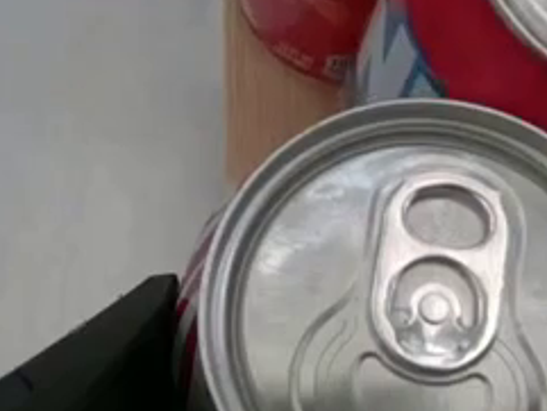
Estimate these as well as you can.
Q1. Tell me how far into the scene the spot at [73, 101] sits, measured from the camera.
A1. 39.4 cm.

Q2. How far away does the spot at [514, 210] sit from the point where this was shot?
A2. 9.2 cm.

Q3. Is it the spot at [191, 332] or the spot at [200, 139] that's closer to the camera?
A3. The spot at [191, 332].

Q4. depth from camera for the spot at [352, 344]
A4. 8.7 cm.

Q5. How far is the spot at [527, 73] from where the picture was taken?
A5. 10.8 cm.

